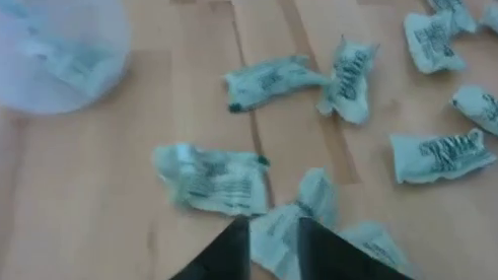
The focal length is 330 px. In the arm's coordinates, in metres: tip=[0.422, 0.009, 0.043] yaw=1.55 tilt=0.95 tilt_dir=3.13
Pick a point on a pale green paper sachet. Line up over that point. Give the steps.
Pale green paper sachet: pixel (214, 178)
Spot straight below the gripper: (271, 261)
Gap right in the image ≈ -0.025 m
Gap up in the image ≈ 0.038 m
Image right, in the arm's axes = (cos(yaw), sin(yaw)) = (cos(1.55), sin(1.55)) = (0.021, 1.000)
Image up, in the arm's axes = (-sin(yaw), cos(yaw)) = (-1.000, 0.021)
Move = gap right × image right + gap up × image up = -0.025 × (0.021, 1.000) + 0.038 × (-1.000, 0.021) = (-0.039, -0.024) m
Goal = tip + move = (0.422, 0.009) + (-0.039, -0.024) = (0.383, -0.015) m
Length of the move = √((-0.039)² + (-0.024)²) = 0.046 m
Lined up to begin with (within 0.02 m)? 0.046 ≥ 0.02, so no
